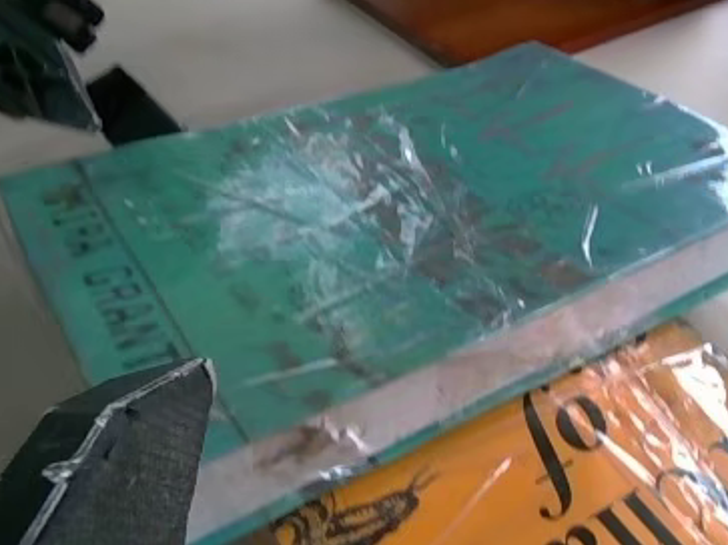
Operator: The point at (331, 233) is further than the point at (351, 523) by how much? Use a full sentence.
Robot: Relative to the point at (351, 523), the point at (331, 233) is further back by 4.8cm.
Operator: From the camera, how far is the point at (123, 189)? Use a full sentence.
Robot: The depth of the point at (123, 189) is 25.3cm.
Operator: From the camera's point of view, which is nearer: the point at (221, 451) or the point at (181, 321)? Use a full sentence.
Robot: The nearer to the camera, of the point at (221, 451) and the point at (181, 321), is the point at (221, 451).
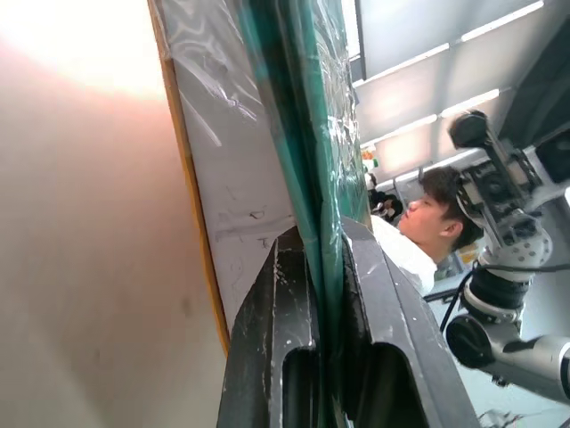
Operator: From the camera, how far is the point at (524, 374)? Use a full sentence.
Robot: The depth of the point at (524, 374) is 37.3cm.
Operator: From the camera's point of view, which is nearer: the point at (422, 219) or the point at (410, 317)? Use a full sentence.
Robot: The nearer to the camera, of the point at (422, 219) and the point at (410, 317), is the point at (410, 317).
